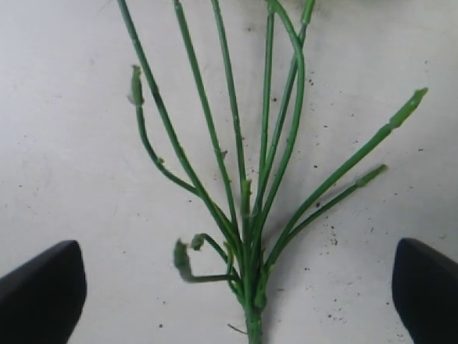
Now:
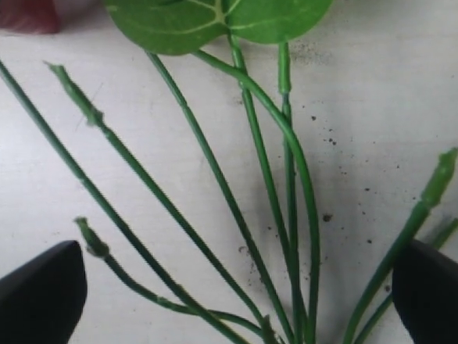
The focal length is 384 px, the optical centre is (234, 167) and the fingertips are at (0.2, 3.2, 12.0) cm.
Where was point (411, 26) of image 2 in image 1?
[395, 11]
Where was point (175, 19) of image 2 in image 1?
out of view
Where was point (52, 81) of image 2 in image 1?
out of view
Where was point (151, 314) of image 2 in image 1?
[126, 184]
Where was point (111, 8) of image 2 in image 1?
out of view
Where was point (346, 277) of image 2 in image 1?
[291, 190]
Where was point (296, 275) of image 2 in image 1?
[267, 170]
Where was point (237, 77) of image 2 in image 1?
[269, 1]
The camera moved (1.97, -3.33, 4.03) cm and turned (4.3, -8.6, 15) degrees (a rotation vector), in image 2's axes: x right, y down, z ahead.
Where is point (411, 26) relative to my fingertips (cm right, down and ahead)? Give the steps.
Same point in image 1: (395, 11)
Lens distortion: small
With the camera's turn undone = (395, 11) rotated by (-4.3, 8.6, -15) degrees = (415, -11)
Parallax in y = -11 - 26 = -37 px
Pixels from centre = -11 - 167 = -178 px
Depth = (focal length * move down - pixels from centre * move ahead) / parallax = (384 * (-3.33) - (-178) * 4.03) / (-37) = (-1278.72 - (-717.34)) / (-37) = -561.38 / (-37) = 15.2 cm
Right of the camera = (x - centre x) * depth / focal length = (411 - 234) * 15.2 / 384 = 7.0 cm
Down from the camera = (y - centre y) * depth / focal length = (26 - 167) * 15.2 / 384 = -5.6 cm
Offset = (right, down, depth) - fingertips = (7.0, -5.6, 15.2) - (0.2, 3.2, 12.0) = (6.8, -8.8, 3.2) cm
Would closing now pinch that exact spot? no
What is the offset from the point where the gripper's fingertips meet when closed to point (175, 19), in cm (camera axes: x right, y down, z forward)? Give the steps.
Same point in image 1: out of view, so can't triangulate
Depth by eye: about 11.4 cm
Right of the camera = (x - centre x) * depth / focal length = (175 - 234) * 11.4 / 384 = -1.8 cm
Down from the camera = (y - centre y) * depth / focal length = (19 - 167) * 11.4 / 384 = -4.4 cm
Offset = (right, down, depth) - fingertips = (-1.8, -4.4, 11.4) - (0.2, 3.2, 12.0) = (-2.0, -7.6, -0.6) cm
Would closing now pinch that exact spot? no
